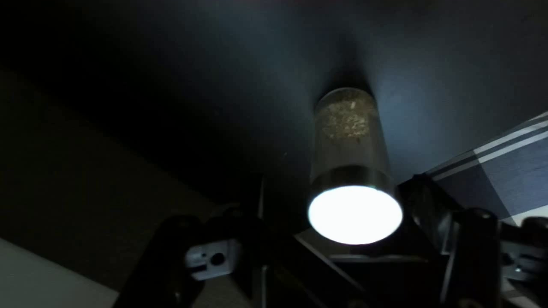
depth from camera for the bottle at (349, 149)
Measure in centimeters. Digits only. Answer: 16.9
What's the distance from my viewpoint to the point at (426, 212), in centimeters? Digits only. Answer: 14.5
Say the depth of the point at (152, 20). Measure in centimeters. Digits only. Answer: 19.9
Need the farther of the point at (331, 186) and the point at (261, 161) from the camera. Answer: point at (261, 161)
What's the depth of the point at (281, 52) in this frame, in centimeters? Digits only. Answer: 20.1
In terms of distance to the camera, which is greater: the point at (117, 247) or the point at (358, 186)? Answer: point at (117, 247)
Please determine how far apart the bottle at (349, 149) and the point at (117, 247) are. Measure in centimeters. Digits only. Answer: 16.2
